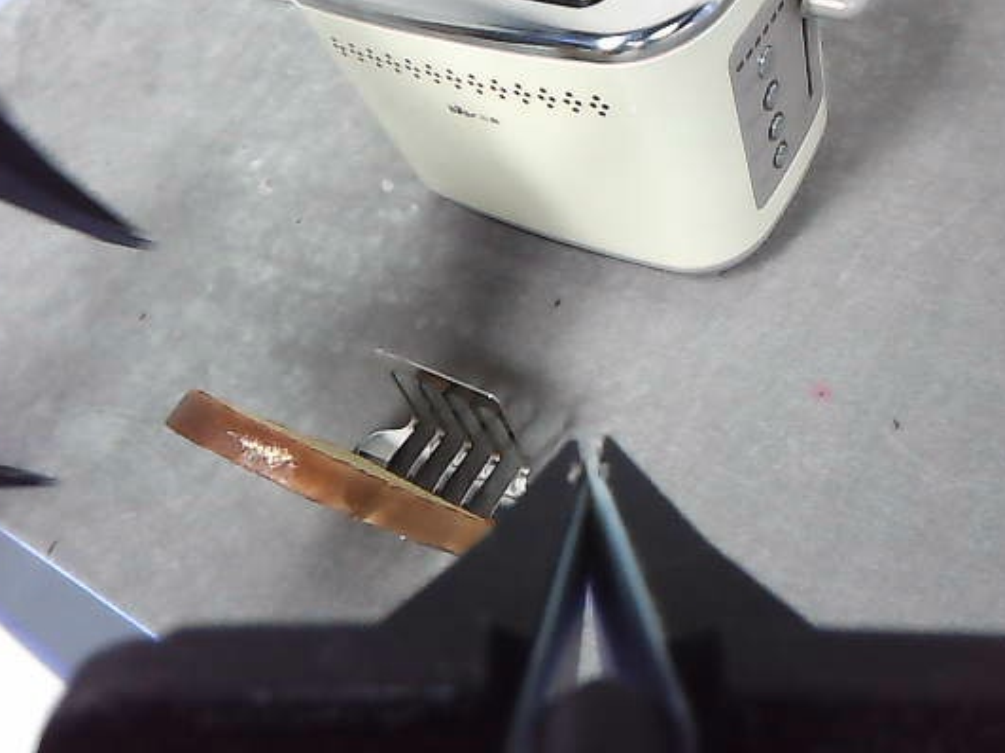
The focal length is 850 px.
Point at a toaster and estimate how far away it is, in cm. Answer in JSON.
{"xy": [572, 25], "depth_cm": 33.6}
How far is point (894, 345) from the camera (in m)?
0.419
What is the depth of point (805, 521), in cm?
38.7
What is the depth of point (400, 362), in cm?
49.8
